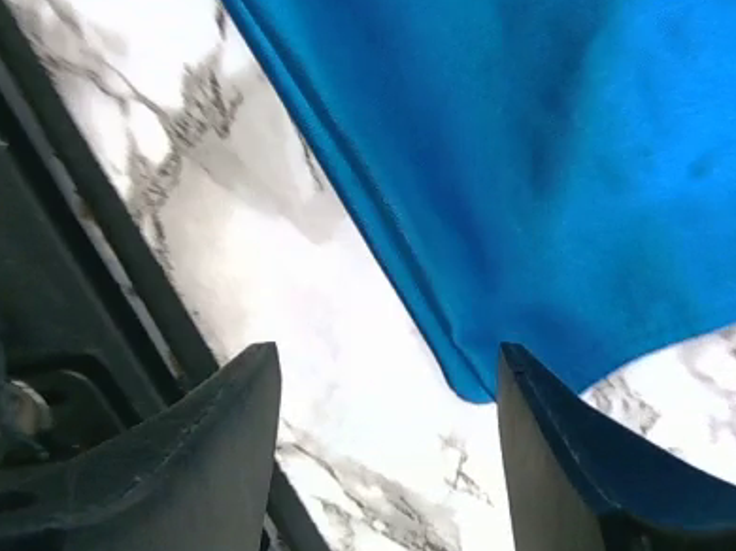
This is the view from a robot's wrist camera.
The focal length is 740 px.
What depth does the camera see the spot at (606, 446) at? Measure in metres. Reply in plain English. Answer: Looking through the camera, the spot at (606, 446) is about 0.090 metres away.
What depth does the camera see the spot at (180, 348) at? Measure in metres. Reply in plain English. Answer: Looking through the camera, the spot at (180, 348) is about 0.234 metres away.
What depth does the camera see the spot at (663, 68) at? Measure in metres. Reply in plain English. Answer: Looking through the camera, the spot at (663, 68) is about 0.153 metres away.
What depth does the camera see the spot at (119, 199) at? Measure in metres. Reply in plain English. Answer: Looking through the camera, the spot at (119, 199) is about 0.204 metres away.
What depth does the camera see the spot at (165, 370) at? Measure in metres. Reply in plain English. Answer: Looking through the camera, the spot at (165, 370) is about 0.242 metres away.
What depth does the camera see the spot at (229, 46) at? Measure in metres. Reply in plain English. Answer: Looking through the camera, the spot at (229, 46) is about 0.173 metres away.
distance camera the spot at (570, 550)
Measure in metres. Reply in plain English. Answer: From where the picture was taken, the spot at (570, 550) is about 0.078 metres away.
